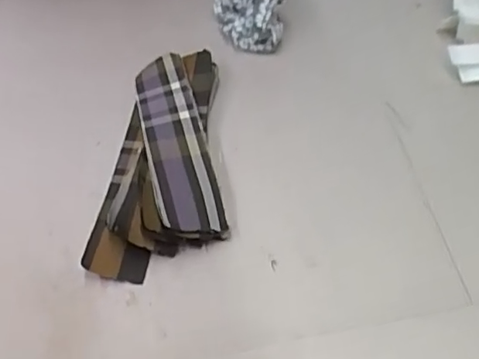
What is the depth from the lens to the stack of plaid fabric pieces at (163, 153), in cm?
31.5
